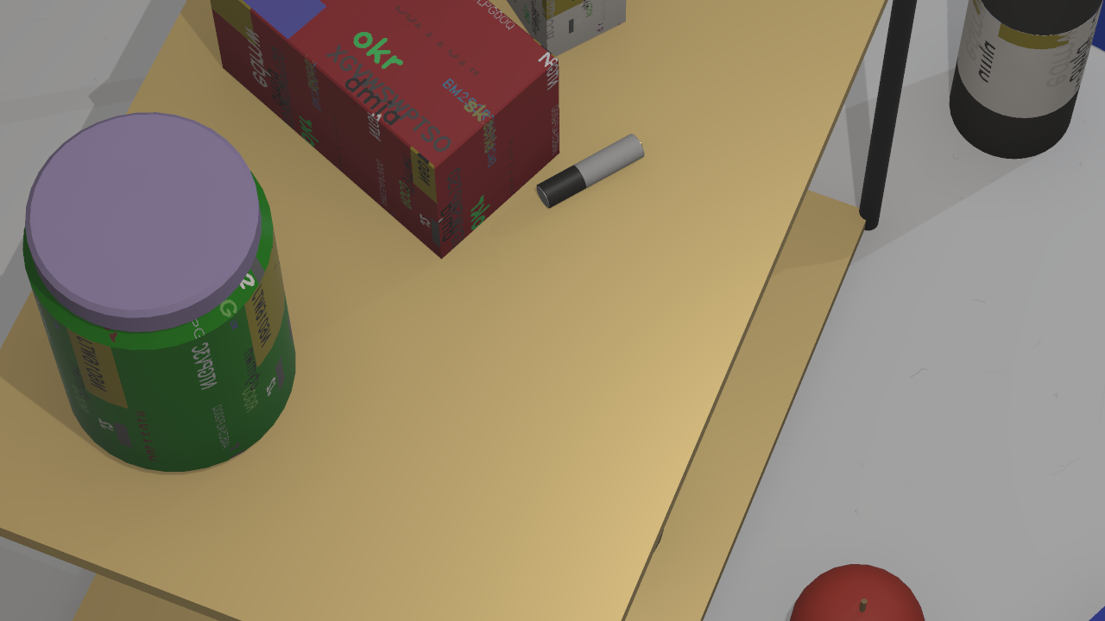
### Need depth of the battery at (590, 171) from the camera.
1.29 m

### Is point (1100, 38) or the jar at (161, 291) the nearer one?
The jar at (161, 291)

### Say how far the battery at (590, 171) is from point (1050, 43).
0.31 m

### How far back from point (76, 159) is point (859, 603) along the optical axis?
0.28 m

### Which sits closer to the camera, point (574, 321) or point (1050, 43), in this frame?
Point (574, 321)

### Could you estimate how far point (215, 279) is from the camera?
1.13 m

### What is the Euclidean distance between point (215, 279) and the jar at (161, 291)?
0.02 m

### distance camera point (47, 290)
1.15 m

